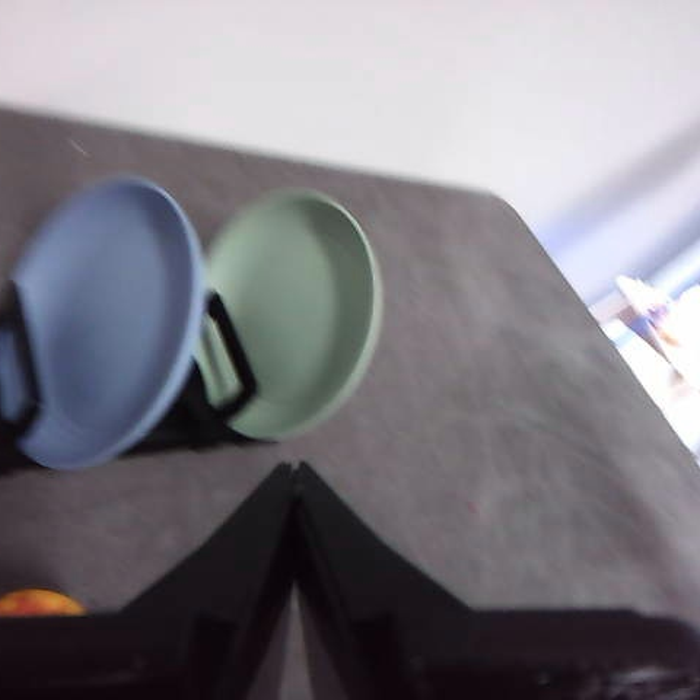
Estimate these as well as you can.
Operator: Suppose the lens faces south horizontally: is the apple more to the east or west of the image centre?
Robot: east
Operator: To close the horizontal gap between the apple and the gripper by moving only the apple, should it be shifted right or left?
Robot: right
